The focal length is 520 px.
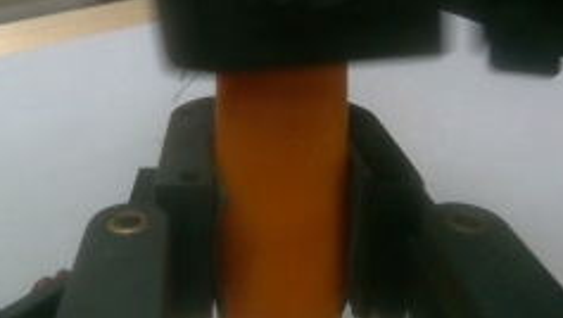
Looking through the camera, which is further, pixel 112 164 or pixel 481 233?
pixel 112 164

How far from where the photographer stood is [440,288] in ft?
0.23

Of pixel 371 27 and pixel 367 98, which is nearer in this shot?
pixel 371 27

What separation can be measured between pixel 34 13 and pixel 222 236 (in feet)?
5.24

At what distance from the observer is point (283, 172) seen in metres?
0.09

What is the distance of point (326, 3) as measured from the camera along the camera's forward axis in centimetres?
6.8

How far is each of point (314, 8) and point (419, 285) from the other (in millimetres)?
43

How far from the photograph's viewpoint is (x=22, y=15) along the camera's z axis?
4.652ft

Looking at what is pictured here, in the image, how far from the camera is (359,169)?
85mm

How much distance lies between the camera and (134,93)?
1.142ft

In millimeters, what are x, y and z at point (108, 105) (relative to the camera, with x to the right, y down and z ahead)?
(-116, -36, 334)

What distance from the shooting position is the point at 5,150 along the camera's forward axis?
0.932ft

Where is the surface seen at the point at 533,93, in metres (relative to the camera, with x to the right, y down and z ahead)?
(0.194, -0.052, 0.423)

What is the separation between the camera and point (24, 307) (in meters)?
0.07

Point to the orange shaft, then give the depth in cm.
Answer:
(281,217), 8.7 cm

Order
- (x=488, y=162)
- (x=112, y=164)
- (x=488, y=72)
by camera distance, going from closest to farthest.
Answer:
(x=112, y=164) < (x=488, y=162) < (x=488, y=72)

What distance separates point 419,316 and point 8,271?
7.97 inches

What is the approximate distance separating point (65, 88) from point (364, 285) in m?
0.31
